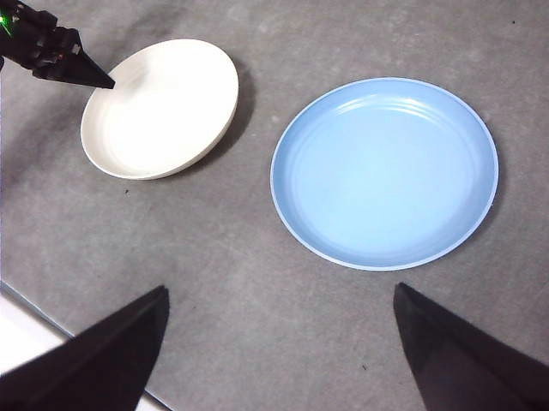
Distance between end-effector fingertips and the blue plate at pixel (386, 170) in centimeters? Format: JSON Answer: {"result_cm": 27.4}
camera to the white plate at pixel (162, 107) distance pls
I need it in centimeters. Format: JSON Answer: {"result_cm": 47.1}
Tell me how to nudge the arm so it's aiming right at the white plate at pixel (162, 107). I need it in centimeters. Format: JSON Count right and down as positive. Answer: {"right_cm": -14.4, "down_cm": -1.2}
